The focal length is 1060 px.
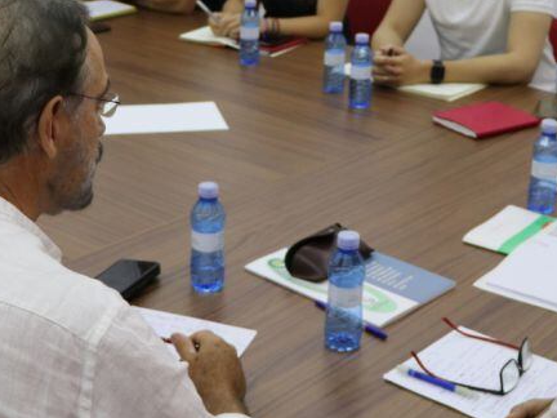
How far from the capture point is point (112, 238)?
2.22 m

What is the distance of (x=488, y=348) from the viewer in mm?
1811

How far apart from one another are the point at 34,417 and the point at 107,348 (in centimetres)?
10

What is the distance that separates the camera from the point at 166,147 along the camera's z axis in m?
2.74

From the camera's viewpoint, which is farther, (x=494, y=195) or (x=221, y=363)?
(x=494, y=195)

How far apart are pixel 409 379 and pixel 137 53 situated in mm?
2150

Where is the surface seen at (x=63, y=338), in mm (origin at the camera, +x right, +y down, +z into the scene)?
(-227, 136, 1138)

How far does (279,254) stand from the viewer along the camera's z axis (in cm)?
213

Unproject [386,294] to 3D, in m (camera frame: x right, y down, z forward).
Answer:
(0.20, 0.16, 1.97)

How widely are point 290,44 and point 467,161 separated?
1.26 meters

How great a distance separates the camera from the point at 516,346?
1.83 m

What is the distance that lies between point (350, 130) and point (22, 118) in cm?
165

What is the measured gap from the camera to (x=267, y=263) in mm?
2095

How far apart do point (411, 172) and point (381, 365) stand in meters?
0.89

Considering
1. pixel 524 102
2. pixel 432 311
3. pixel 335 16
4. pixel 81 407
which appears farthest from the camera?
pixel 335 16

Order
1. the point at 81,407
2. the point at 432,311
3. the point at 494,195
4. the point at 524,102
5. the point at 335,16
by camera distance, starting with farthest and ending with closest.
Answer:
1. the point at 335,16
2. the point at 524,102
3. the point at 494,195
4. the point at 432,311
5. the point at 81,407

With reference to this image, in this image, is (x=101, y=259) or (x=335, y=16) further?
(x=335, y=16)

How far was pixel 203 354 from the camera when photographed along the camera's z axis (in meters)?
1.60

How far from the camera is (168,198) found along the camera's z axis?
2.43m

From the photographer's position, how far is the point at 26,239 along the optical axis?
1262mm

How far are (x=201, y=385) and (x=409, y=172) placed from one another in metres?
1.15

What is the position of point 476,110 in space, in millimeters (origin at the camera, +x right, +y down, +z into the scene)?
(553, -276, 2960)

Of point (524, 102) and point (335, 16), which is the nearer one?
point (524, 102)
